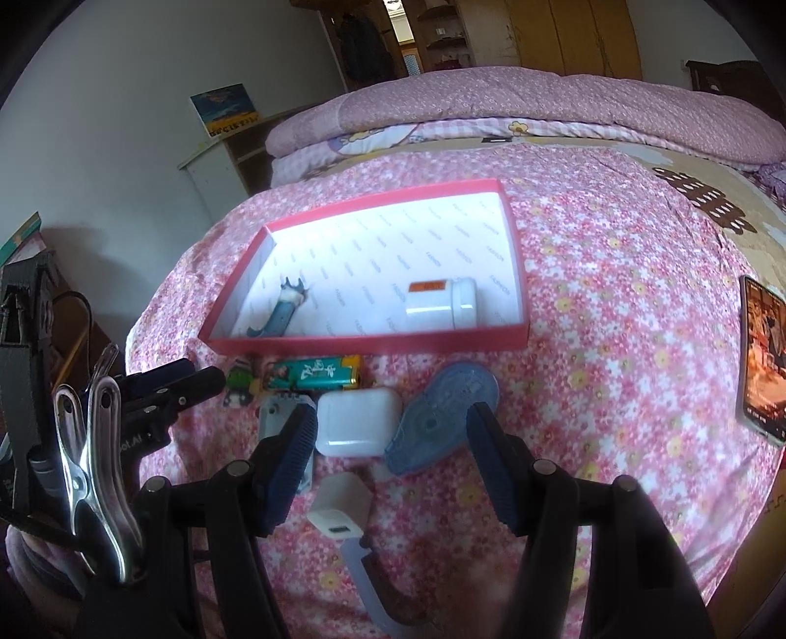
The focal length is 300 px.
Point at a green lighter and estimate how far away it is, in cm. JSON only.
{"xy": [315, 371], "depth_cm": 19.9}
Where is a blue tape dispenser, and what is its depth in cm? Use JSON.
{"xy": [442, 418], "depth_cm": 15.7}
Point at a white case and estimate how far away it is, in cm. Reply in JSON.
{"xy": [356, 421], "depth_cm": 17.3}
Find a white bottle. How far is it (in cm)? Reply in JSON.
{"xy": [442, 303], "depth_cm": 17.6}
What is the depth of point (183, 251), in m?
1.276
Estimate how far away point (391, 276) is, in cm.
25.8
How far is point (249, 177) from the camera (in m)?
1.263
